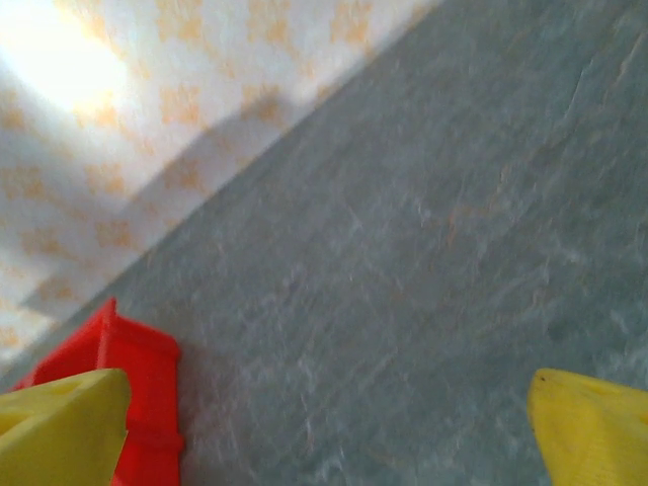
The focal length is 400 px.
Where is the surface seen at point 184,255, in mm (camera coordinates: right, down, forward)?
(-175, 20, 484)

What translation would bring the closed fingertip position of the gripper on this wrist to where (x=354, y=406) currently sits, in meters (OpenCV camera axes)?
(0.017, 0.071, 0.158)

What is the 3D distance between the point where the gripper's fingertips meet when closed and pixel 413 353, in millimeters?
165

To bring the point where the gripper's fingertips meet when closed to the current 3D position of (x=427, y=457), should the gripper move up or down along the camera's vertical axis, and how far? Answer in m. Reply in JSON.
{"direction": "down", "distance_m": 0.081}

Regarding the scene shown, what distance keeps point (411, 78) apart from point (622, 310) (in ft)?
0.94

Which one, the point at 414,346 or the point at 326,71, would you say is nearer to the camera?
the point at 414,346

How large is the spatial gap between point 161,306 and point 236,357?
0.17m

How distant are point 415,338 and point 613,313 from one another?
10.6 cm

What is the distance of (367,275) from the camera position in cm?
29.9

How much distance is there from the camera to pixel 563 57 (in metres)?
0.29

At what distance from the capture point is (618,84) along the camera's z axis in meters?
0.26

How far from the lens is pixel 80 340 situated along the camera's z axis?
1.189ft

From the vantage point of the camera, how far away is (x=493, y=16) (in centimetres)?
36.6

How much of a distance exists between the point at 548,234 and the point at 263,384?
8.87 inches

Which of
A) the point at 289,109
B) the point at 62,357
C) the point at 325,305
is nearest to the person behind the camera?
the point at 325,305

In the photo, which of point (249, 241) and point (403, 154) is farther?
point (249, 241)

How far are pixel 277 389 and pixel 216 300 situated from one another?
0.14 metres

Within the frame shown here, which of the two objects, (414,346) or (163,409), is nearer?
(414,346)

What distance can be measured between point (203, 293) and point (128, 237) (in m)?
0.23

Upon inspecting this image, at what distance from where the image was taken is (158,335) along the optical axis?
37.3 centimetres

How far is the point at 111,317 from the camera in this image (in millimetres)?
340

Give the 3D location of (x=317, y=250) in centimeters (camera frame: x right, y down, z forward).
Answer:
(-0.9, 0.9, 34.5)

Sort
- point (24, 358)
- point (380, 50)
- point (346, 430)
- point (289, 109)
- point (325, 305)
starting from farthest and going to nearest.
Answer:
point (24, 358)
point (289, 109)
point (380, 50)
point (325, 305)
point (346, 430)

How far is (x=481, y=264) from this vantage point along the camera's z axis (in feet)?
0.81

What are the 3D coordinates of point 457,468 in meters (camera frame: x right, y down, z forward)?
(0.066, 0.117, 0.200)

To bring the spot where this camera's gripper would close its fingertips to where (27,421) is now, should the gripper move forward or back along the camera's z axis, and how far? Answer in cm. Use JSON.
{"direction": "back", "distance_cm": 2.7}

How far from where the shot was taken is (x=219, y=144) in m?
0.51
